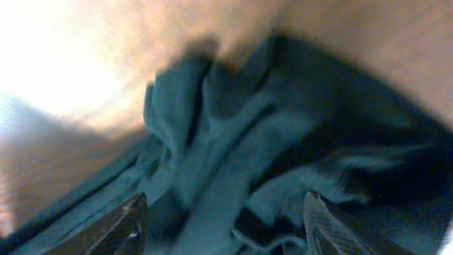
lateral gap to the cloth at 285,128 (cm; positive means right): 4
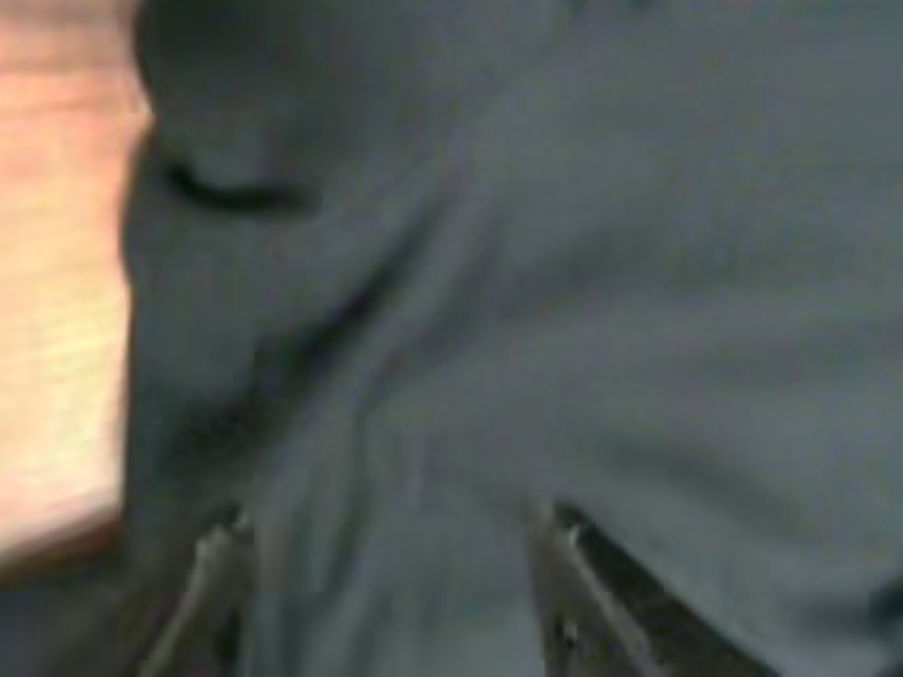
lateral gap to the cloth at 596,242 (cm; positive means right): 7
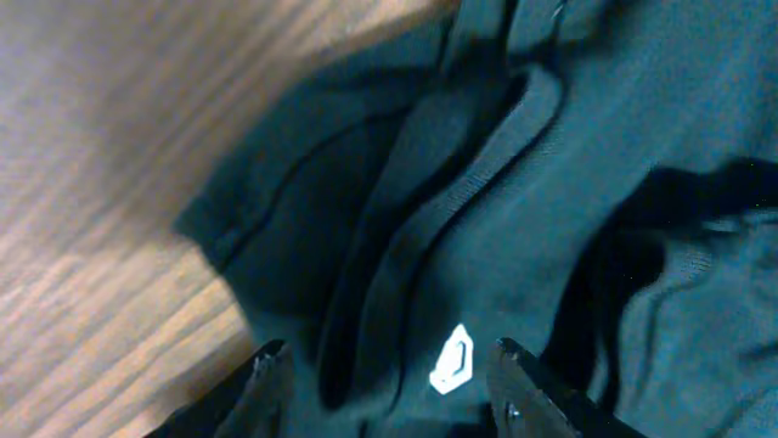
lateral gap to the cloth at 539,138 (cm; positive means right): 4
